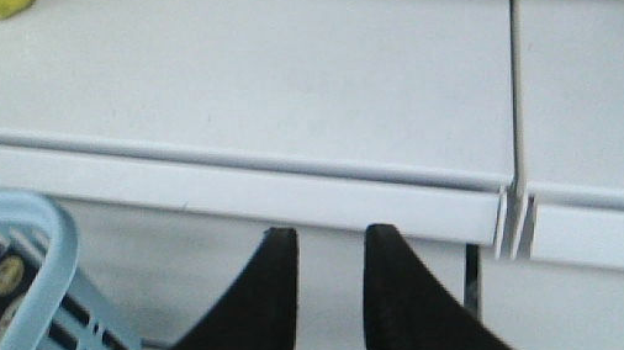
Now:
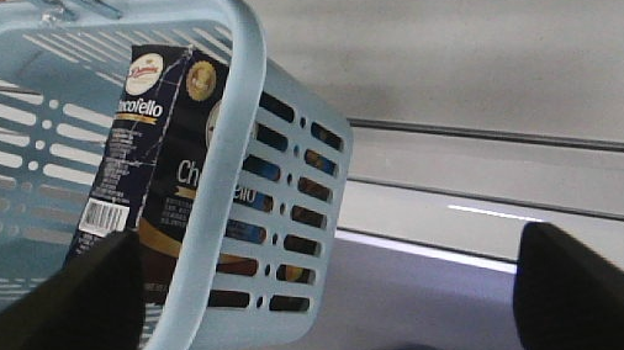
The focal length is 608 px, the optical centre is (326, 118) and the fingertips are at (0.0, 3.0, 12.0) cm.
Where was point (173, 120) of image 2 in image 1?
out of view
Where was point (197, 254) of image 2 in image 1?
out of view
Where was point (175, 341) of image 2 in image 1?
out of view
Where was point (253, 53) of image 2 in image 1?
[65, 259]
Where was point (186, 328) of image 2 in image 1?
out of view
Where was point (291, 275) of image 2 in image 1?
out of view
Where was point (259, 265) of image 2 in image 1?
out of view
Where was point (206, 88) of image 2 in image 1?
[10, 284]
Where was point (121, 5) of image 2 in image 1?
out of view
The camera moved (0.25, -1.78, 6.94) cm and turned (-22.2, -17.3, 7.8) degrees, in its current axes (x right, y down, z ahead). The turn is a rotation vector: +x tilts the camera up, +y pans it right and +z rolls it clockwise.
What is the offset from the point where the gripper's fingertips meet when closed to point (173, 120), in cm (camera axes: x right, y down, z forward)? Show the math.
Same point in image 1: out of view, so can't triangulate
Depth by eye ~ 27.7 cm
Right of the camera = (x - centre x) * depth / focal length = (173 - 326) * 27.7 / 608 = -7.0 cm
Down from the camera = (y - centre y) * depth / focal length = (120 - 118) * 27.7 / 608 = 0.1 cm
Offset = (right, down, depth) - fingertips = (-7.0, 0.1, 27.7) - (0.0, 3.0, 12.0) = (-7.0, -2.9, 15.7) cm
Between the fingers? no
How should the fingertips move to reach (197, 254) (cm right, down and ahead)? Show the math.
Same point in image 1: out of view, so can't triangulate
Depth by eye ~ 25.0 cm
Right of the camera = (x - centre x) * depth / focal length = (197 - 326) * 25.0 / 608 = -5.3 cm
Down from the camera = (y - centre y) * depth / focal length = (254 - 118) * 25.0 / 608 = 5.6 cm
Offset = (right, down, depth) - fingertips = (-5.3, 5.6, 25.0) - (0.0, 3.0, 12.0) = (-5.3, 2.6, 13.0) cm
Between the fingers? no
